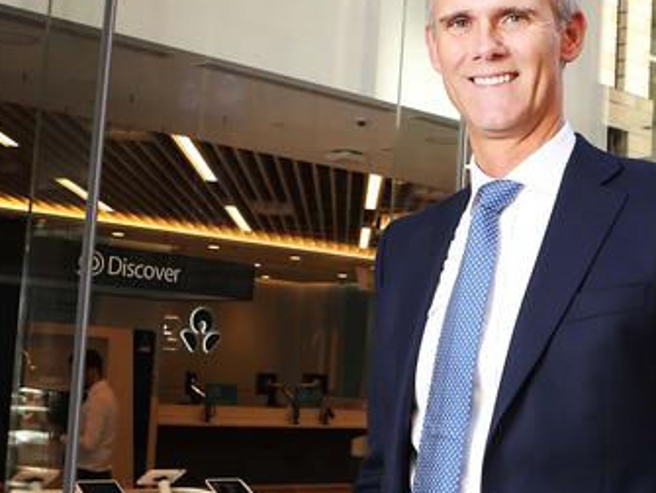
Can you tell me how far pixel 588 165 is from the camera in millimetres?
1564

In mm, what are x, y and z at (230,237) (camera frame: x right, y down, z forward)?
(-624, -56, 7083)

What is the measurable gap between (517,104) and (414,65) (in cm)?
494

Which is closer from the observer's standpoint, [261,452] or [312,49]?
[312,49]

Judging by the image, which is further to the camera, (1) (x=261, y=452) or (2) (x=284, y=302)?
(1) (x=261, y=452)

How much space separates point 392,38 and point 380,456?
4.78 meters

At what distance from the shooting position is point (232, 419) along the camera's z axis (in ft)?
31.2

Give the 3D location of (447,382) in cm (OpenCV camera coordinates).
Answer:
(16, 19, 153)

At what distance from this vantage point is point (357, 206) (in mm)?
7234

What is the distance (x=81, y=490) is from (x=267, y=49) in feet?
7.89

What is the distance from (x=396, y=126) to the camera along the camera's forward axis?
6.38 meters

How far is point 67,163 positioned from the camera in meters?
4.89

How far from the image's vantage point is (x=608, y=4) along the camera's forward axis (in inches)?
320

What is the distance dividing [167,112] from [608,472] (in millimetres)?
4402

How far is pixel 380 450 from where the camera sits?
1787 mm

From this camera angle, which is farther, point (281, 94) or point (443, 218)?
point (281, 94)

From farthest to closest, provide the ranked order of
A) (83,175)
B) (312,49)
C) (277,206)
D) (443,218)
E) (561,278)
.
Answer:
1. (277,206)
2. (312,49)
3. (83,175)
4. (443,218)
5. (561,278)

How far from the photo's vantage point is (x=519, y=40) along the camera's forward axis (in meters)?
1.52

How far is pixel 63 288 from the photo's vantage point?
4846 mm

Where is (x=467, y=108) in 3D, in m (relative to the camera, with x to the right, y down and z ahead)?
(0.20, -0.20, 1.58)

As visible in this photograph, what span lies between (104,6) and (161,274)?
1516 mm

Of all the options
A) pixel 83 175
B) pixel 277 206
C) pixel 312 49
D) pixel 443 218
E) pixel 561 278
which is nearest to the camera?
pixel 561 278

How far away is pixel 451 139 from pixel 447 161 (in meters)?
0.14
